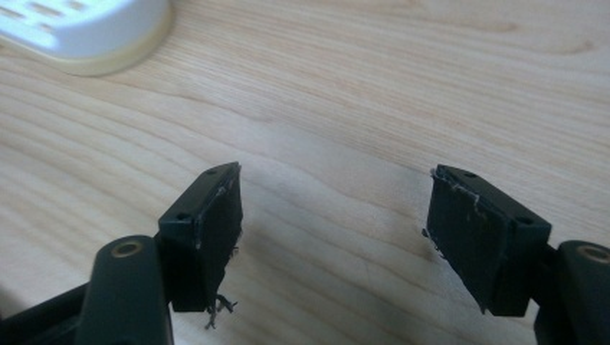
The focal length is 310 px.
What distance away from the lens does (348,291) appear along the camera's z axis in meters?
0.103

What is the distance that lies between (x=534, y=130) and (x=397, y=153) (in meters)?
0.058

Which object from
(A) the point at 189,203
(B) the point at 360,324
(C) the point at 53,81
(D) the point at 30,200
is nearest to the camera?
(A) the point at 189,203

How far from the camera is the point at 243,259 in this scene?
0.356 feet

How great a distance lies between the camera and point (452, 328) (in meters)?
0.097

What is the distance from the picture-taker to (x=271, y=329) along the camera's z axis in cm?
9.9

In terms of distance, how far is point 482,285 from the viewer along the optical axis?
0.234ft

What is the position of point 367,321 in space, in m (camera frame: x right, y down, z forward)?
(0.020, 0.047, 0.099)

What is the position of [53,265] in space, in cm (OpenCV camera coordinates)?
(-8.8, 3.3, 10.9)

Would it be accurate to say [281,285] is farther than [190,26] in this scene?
No

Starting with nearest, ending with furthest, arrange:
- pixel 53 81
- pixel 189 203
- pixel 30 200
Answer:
pixel 189 203 → pixel 30 200 → pixel 53 81

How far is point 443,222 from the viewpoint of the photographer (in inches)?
3.40

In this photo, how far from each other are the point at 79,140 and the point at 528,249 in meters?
0.160

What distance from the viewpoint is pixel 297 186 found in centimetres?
12.0

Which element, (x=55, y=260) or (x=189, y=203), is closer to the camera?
(x=189, y=203)

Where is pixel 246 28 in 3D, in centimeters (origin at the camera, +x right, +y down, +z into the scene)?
(-2.9, -7.3, 15.8)

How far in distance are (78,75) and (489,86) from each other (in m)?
0.189

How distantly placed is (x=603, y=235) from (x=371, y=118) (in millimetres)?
91

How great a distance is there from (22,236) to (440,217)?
145 millimetres

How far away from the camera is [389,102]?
0.135m

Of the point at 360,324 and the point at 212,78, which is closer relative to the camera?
the point at 360,324

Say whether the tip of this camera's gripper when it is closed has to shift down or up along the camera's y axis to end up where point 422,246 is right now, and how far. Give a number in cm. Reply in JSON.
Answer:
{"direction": "down", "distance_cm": 1.9}

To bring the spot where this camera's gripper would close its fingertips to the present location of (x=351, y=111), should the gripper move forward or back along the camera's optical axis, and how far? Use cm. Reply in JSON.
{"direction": "forward", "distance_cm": 2.2}

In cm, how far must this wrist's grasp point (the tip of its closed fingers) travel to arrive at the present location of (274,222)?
2.3

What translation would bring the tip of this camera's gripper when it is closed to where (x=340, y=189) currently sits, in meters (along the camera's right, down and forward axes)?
(0.005, 0.000, 0.006)

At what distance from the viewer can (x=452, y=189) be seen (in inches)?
3.22

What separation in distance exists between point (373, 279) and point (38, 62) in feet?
0.602
